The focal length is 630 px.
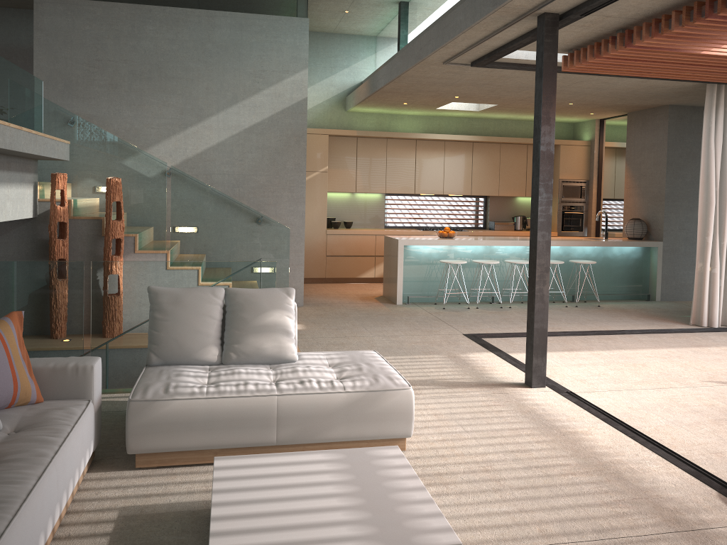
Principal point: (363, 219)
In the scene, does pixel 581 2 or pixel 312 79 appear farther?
pixel 312 79

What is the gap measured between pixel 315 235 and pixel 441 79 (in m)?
3.75

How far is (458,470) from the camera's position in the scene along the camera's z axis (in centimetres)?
345

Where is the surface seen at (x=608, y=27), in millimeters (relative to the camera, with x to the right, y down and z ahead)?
(2045, -1610, 5245)

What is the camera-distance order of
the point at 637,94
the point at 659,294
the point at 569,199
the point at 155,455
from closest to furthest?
the point at 155,455 → the point at 637,94 → the point at 659,294 → the point at 569,199

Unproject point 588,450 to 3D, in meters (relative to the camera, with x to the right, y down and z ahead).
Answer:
(1.35, 1.39, 3.77)

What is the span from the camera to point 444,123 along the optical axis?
11.4m

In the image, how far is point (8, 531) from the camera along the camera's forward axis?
2046mm

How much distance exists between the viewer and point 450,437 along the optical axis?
392cm

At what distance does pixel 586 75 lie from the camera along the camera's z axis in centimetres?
731

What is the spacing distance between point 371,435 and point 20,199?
13.6 ft

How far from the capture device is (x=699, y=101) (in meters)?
8.96

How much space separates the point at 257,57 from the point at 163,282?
169 inches

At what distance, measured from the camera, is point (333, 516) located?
2.44 m

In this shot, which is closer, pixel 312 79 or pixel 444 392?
pixel 444 392

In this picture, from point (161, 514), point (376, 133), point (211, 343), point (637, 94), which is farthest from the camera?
point (376, 133)

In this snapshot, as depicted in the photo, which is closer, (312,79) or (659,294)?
(659,294)

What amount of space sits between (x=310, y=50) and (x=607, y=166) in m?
5.86

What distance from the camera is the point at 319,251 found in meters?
10.4

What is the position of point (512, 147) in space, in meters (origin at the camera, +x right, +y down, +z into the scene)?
(2.68, -1.30, 11.29)

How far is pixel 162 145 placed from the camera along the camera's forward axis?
25.9ft

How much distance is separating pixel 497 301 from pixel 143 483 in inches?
262

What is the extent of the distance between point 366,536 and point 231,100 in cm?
655
